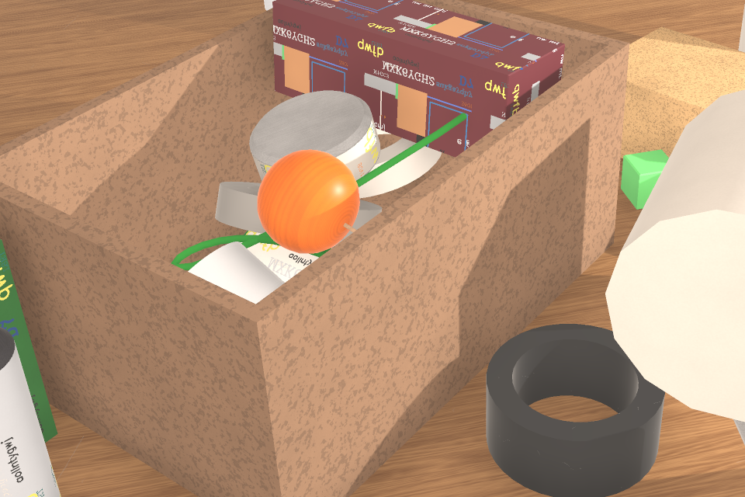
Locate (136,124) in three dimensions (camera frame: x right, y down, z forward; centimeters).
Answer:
(-16.5, -8.6, 79.9)

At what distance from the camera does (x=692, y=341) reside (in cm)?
41.9

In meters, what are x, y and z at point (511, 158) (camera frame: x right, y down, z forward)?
(0.087, -0.056, 0.718)

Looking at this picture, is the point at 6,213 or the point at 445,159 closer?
the point at 6,213

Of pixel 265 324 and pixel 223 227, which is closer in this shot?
pixel 265 324

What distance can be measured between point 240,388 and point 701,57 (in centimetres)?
57.4

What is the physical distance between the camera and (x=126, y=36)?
127.4cm

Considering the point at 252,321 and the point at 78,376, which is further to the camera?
the point at 78,376

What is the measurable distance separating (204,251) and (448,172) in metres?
0.293

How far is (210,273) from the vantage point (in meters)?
0.685

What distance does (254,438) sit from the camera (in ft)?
2.039

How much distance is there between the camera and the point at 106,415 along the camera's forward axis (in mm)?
729

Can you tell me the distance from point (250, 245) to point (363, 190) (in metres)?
0.111

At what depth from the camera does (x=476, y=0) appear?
1305 mm

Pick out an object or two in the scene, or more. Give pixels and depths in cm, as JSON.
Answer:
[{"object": "cube", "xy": [642, 175], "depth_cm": 91.5}]

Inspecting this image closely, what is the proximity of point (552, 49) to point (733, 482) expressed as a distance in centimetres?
30.3

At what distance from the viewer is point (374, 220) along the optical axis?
2.076 ft

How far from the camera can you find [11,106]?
1.148m
